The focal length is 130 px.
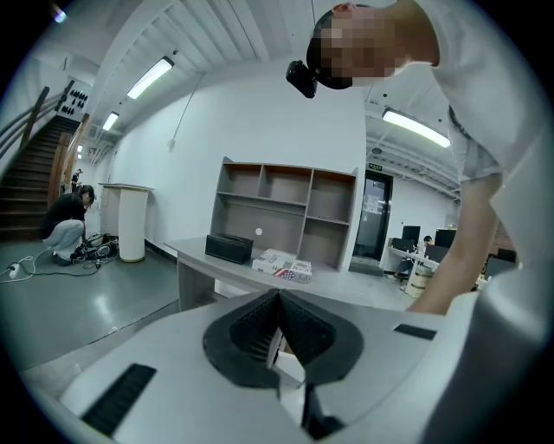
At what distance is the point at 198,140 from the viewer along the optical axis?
3.513 feet

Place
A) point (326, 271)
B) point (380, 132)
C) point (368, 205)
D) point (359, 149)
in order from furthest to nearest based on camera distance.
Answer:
1. point (368, 205)
2. point (380, 132)
3. point (359, 149)
4. point (326, 271)

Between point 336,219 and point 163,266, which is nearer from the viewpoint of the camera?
point 336,219

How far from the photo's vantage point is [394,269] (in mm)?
2535

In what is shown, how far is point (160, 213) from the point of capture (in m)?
1.225

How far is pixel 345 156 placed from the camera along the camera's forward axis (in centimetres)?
76.8

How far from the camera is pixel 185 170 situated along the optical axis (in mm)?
1110

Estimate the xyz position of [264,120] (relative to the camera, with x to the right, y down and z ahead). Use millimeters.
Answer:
(-99, -844, 901)

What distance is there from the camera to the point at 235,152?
967mm

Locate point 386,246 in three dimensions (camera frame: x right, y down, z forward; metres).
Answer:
(2.766, 0.566, 2.692)

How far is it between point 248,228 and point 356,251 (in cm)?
319.8

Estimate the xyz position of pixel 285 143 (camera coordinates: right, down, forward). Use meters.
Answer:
(0.063, -0.592, 0.866)

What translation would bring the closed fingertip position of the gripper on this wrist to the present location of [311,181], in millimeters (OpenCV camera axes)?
(186, -292, 588)

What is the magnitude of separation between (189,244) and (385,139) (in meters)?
3.221

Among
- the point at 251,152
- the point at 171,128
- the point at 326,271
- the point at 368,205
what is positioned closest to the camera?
the point at 326,271

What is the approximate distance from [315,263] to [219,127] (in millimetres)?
1415

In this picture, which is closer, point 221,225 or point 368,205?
point 221,225

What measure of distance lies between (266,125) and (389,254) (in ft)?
12.170

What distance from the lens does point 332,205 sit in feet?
2.580

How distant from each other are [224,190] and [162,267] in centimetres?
103.4

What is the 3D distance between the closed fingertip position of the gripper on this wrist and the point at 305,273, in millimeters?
430

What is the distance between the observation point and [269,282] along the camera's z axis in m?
0.452

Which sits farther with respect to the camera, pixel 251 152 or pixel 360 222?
pixel 360 222

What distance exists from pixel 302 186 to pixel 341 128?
541 millimetres

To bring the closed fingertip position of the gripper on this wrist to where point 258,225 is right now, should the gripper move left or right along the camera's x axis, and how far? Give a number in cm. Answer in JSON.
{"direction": "left", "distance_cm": 13.6}

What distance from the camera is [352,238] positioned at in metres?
0.768

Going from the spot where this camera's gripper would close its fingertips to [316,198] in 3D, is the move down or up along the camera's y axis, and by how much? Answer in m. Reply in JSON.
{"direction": "up", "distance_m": 0.221}
